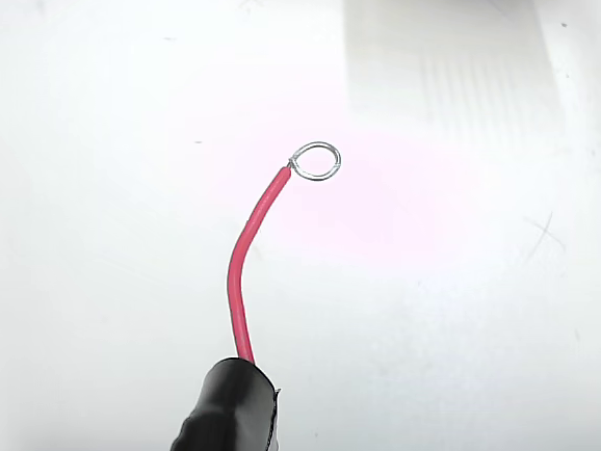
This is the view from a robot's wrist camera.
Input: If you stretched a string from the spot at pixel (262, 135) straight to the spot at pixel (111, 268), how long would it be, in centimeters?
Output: Around 7.7 centimeters, point to point.
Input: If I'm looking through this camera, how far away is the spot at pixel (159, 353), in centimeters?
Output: Its depth is about 23.9 centimeters.
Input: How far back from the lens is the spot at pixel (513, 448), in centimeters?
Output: It's roughly 21.9 centimeters from the lens.
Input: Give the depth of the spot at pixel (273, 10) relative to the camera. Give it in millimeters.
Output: Looks like 304 millimeters.
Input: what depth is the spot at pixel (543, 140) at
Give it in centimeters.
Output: Somewhere near 27.0 centimeters.
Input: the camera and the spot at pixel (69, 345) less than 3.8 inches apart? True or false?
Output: false
